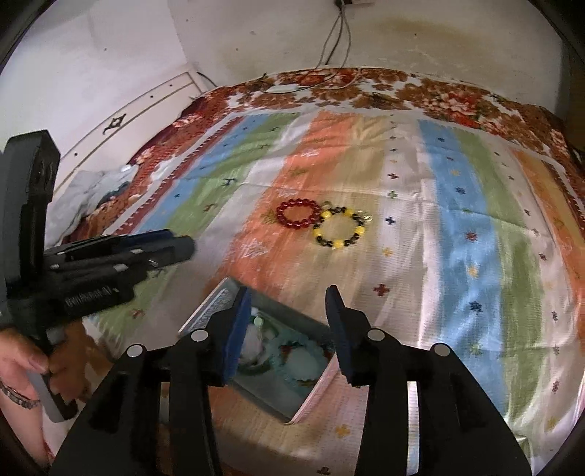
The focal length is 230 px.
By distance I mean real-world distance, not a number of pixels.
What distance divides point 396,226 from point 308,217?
14.2 cm

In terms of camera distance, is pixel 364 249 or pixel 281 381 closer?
pixel 281 381

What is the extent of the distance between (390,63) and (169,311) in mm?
1155

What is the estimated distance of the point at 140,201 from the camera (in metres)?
0.52

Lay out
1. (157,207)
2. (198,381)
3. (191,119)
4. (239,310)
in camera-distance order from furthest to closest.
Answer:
(191,119)
(157,207)
(239,310)
(198,381)

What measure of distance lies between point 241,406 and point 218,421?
0.04 m

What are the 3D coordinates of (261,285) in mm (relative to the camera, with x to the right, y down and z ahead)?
(-40, 61, 299)

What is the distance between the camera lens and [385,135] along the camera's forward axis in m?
0.49

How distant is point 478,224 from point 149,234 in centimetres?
45.4

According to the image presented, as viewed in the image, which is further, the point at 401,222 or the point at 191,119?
the point at 191,119

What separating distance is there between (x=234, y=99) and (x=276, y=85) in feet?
0.68

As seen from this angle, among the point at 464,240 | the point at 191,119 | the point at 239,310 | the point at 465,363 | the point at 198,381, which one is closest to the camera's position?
the point at 198,381

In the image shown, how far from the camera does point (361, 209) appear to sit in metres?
0.35

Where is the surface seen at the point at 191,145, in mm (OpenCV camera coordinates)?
(-354, -331, 684)

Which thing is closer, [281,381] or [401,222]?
[281,381]

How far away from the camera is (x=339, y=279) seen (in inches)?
11.13

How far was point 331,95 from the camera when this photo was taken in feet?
2.40

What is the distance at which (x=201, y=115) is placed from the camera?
86.3 cm

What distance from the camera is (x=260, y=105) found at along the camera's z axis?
802mm

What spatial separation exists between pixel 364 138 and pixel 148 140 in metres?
0.94

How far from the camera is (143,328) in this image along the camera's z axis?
0.878ft

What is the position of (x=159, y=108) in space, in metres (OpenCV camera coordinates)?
(-0.678, -0.670, 0.857)

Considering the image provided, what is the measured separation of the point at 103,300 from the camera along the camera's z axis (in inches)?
2.88
